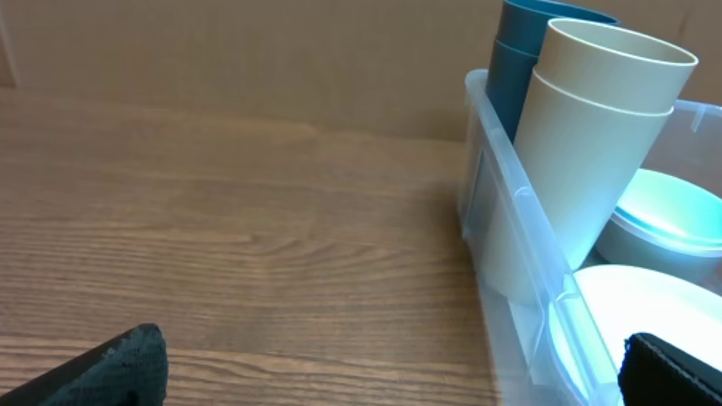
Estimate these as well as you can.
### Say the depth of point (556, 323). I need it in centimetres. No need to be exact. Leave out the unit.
18

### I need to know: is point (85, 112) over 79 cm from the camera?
No.

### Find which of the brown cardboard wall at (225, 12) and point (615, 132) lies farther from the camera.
brown cardboard wall at (225, 12)

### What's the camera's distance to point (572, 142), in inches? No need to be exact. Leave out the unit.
11

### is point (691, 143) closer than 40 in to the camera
Yes.

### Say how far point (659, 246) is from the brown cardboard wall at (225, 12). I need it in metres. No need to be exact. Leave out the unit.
0.51

